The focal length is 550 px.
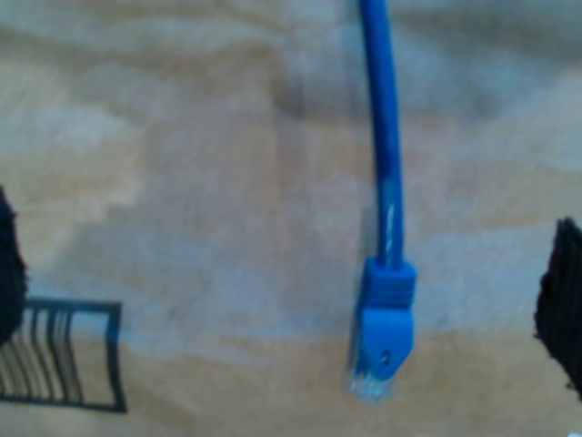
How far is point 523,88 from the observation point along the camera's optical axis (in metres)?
0.15

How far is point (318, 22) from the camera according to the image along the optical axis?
143 millimetres

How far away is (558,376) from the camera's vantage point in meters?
0.17

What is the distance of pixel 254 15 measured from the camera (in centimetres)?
14.3

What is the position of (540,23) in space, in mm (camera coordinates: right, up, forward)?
(62, 49, 142)

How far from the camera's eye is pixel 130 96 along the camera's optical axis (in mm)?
150

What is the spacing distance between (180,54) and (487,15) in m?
0.08

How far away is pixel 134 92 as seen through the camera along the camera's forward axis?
150 mm

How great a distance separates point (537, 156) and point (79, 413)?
15.7 centimetres

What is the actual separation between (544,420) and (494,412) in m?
0.02

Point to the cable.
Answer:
(386, 301)

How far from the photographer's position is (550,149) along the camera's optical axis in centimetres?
15.1

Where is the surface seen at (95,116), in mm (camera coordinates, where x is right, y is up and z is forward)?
(-55, 27, 152)

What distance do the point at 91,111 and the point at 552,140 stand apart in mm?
125

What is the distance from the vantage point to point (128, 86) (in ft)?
0.49
